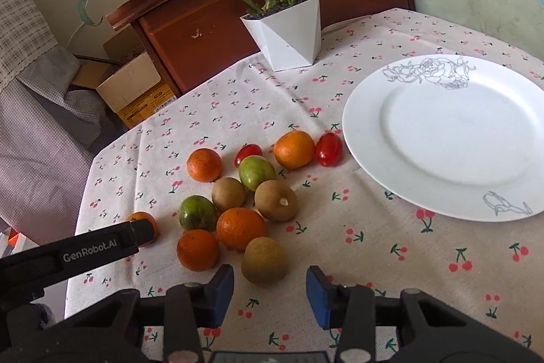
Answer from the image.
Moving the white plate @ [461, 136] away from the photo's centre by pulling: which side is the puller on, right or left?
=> right
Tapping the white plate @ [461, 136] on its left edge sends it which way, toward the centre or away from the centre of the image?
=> away from the centre
